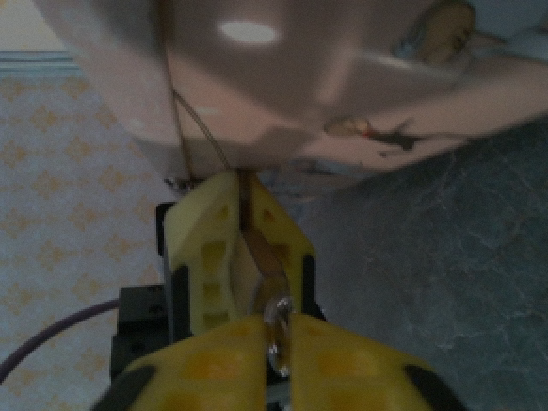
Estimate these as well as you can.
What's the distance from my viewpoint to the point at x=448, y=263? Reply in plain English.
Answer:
Maybe 5.8 inches.
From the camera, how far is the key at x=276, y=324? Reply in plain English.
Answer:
Around 3.6 inches.
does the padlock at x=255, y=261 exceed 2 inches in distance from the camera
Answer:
Yes
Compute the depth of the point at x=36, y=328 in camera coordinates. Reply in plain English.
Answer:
24.6 inches or so.
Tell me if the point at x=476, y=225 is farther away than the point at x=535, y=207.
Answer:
Yes
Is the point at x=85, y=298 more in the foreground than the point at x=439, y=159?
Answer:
No
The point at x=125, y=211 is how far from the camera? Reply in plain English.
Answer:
It's roughly 27.3 inches from the lens.
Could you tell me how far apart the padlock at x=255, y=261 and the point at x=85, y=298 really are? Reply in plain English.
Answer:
I get 27.0 inches.
